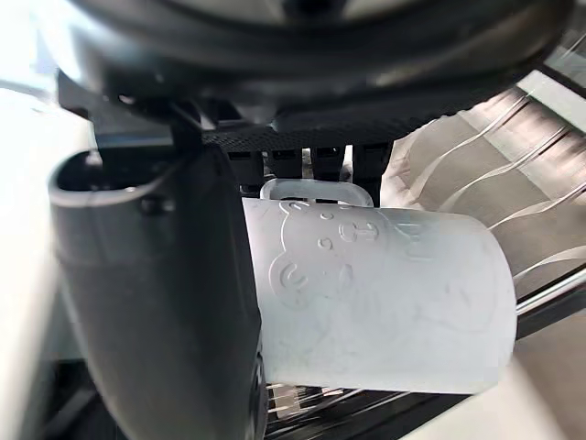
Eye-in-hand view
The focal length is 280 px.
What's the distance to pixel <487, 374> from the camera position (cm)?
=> 7.9 centimetres
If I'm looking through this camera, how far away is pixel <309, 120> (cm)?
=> 5.7 centimetres
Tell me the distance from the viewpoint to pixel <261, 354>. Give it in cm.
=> 7.5 centimetres
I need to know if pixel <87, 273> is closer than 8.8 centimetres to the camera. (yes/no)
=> yes
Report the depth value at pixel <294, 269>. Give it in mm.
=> 82 millimetres
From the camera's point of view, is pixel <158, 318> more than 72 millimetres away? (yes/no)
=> no
